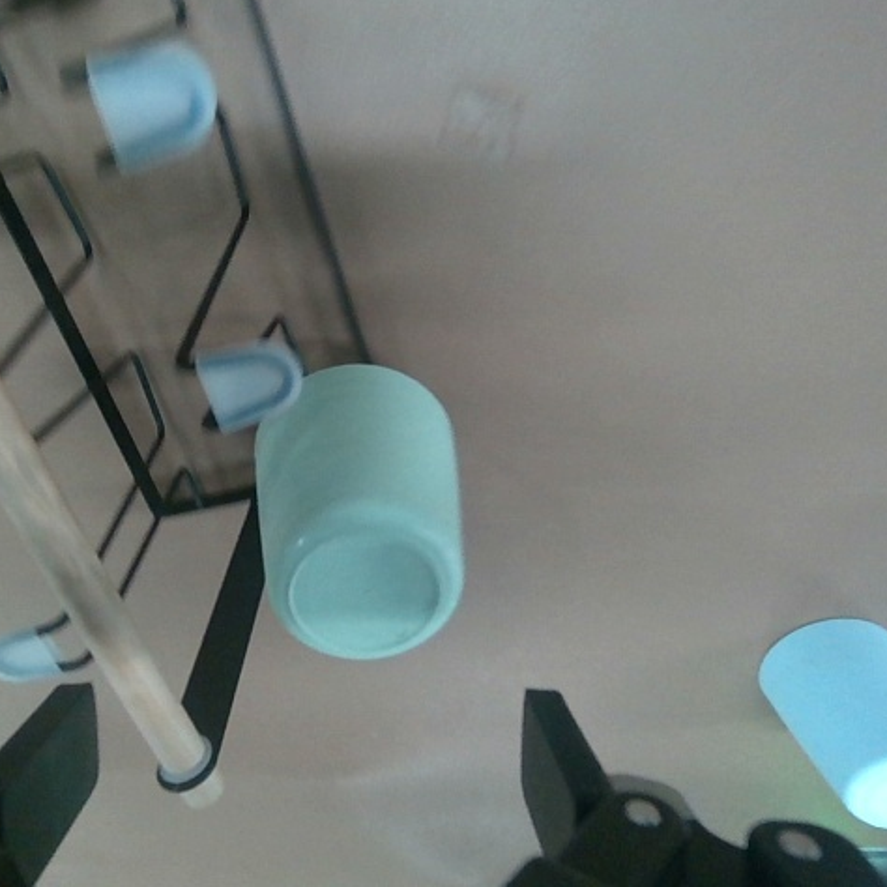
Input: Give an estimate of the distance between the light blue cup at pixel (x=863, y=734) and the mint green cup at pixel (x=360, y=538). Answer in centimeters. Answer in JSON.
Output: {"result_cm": 30.7}
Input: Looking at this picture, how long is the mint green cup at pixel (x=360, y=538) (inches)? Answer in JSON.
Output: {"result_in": 4.0}
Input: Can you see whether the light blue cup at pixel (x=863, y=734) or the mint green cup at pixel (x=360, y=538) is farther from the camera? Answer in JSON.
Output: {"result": "light blue cup"}
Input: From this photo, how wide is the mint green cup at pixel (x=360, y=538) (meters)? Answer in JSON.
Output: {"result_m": 0.064}
